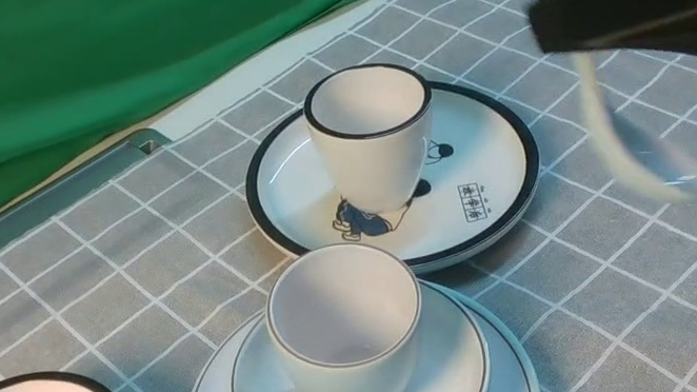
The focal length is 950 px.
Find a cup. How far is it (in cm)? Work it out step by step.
Position in the image: (369, 117)
Opposite edges: (367, 64), (367, 212)
Apparent size = 212 - 64 = 148 px
Actual size ~ 9.1 cm
Distance from the camera = focal length * actual size / apparent size = 950 * 9.1 / 148 = 58.4 cm
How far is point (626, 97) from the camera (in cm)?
66.8
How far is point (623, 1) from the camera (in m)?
0.354
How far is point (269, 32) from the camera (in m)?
0.772
